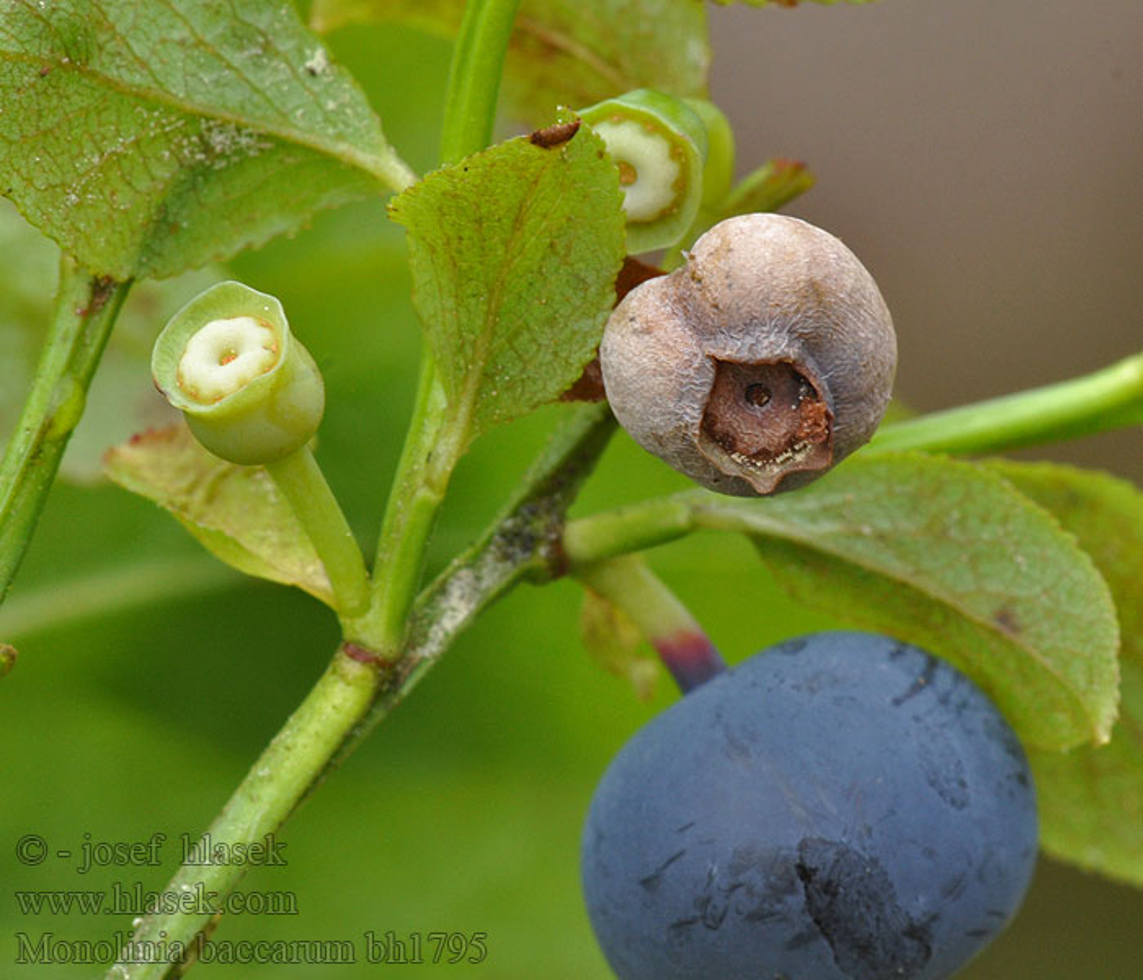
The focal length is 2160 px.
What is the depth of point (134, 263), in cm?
3.8
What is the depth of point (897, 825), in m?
0.039
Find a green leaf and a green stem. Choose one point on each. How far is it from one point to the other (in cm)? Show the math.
Green leaf: pixel (954, 582), depth ≈ 4.2 cm
Green stem: pixel (394, 572), depth ≈ 3.6 cm
Offset in the image plane ≈ 1.0 cm
Depth offset = 4.2 − 3.6 = 0.6 cm
Distance = √(offset in the image plane² + depth offset²) = √(1.0² + 0.6²) = 1.2 cm
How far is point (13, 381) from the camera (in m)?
0.049
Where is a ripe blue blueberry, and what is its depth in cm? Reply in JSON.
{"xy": [812, 822], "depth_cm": 3.9}
